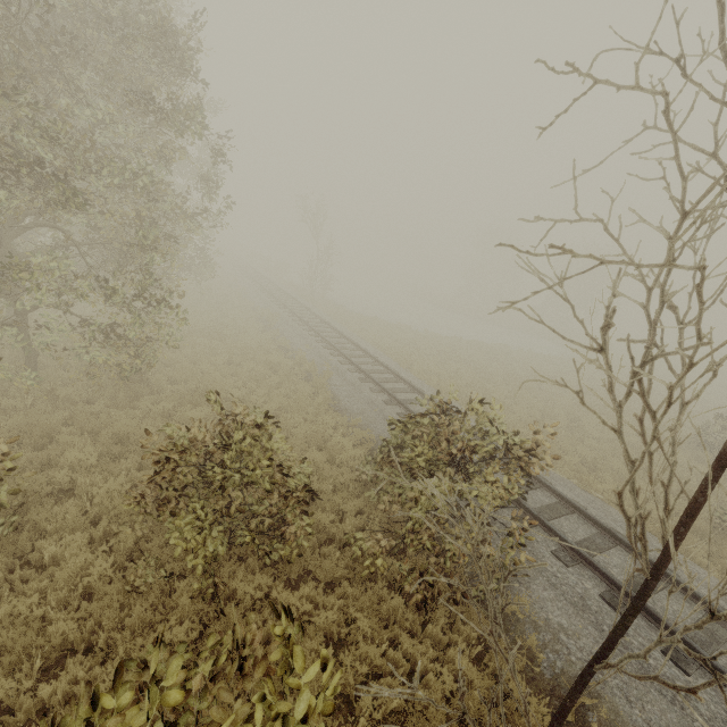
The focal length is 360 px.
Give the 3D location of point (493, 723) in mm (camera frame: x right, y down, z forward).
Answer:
(1750, 4837, 4891)

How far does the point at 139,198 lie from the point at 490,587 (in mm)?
9696

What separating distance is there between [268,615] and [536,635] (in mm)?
4475

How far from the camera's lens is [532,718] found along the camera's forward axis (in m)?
4.77

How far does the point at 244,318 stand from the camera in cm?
2173

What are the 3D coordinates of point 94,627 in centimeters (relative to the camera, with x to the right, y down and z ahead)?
(-368, 362, 498)

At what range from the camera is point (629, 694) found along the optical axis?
5383 mm

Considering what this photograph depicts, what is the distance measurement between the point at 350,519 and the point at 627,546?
6.29 m

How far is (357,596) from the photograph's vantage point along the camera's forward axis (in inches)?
243

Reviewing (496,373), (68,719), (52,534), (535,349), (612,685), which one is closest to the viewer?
(68,719)

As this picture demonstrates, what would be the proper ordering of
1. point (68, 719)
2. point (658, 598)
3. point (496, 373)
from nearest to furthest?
1. point (68, 719)
2. point (658, 598)
3. point (496, 373)

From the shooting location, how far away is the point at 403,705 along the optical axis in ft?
16.3

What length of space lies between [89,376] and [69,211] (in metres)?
4.23

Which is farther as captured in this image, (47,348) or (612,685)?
(47,348)

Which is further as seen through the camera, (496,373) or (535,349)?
(535,349)

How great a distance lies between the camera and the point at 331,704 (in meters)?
2.35

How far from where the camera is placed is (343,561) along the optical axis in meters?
6.87

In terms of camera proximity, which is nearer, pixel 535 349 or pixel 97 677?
pixel 97 677

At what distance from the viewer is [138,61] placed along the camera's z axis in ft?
24.3

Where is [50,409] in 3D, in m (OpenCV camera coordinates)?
(-7.82, 1.15, 9.08)
